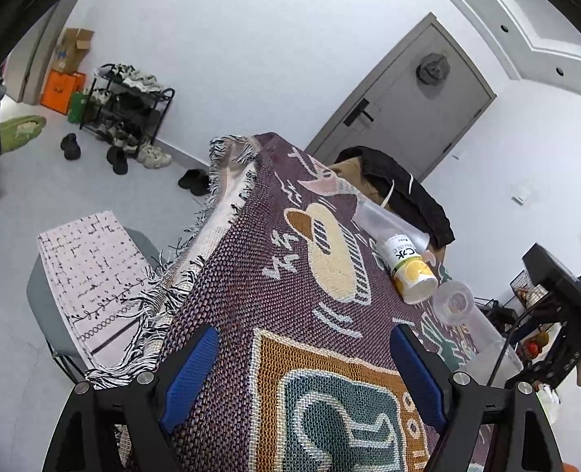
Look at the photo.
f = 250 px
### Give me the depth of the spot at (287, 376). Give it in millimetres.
139 millimetres.

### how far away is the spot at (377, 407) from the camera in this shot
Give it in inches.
6.2 inches.

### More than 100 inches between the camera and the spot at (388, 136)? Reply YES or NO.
NO.

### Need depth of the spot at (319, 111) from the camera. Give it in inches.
60.3 inches.

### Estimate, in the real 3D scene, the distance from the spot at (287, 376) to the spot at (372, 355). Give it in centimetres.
10.8 centimetres.

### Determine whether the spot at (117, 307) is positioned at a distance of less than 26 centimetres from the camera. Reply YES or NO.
NO.

